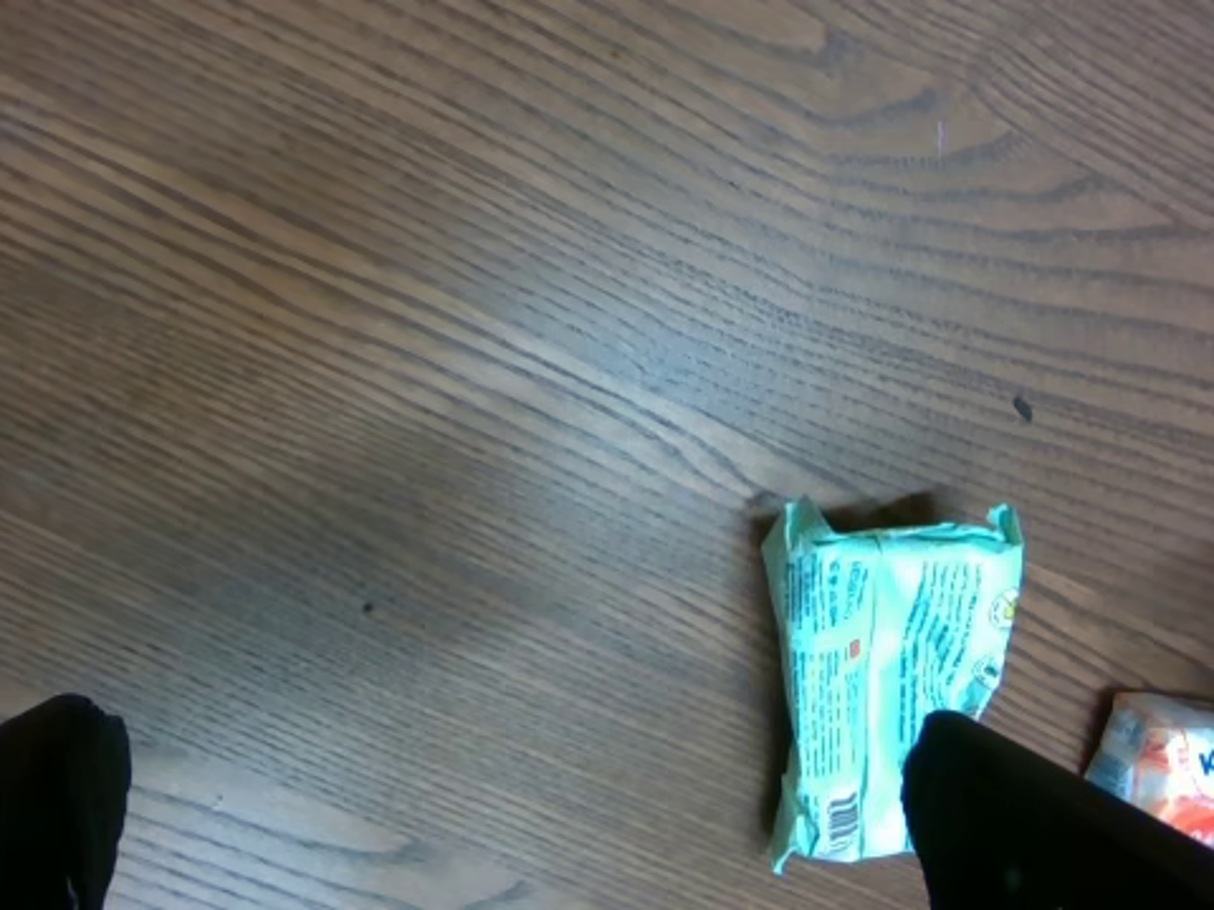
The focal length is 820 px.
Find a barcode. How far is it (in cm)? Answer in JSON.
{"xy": [846, 807], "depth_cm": 25.1}
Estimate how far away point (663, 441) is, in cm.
25.7
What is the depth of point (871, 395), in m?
0.261
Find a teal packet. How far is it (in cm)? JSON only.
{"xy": [896, 597], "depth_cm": 23.8}
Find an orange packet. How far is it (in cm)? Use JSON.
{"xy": [1195, 762], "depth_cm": 26.4}
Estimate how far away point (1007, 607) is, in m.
0.242
